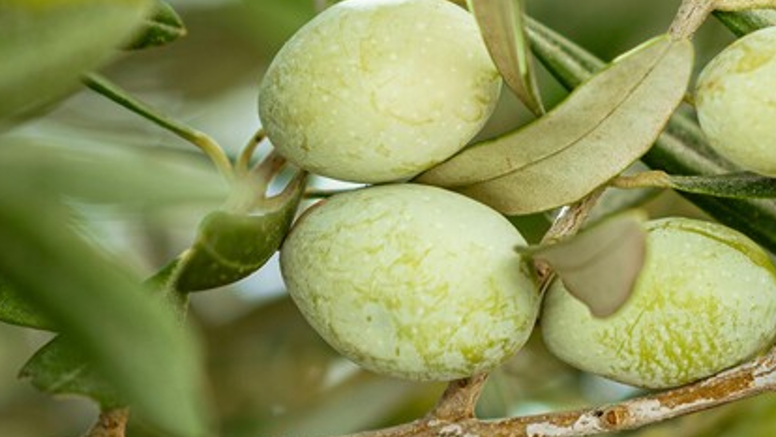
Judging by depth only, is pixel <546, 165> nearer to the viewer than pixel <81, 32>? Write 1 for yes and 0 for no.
0
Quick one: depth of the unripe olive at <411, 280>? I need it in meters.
0.200 metres
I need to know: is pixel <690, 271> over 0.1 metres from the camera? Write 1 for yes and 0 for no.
1
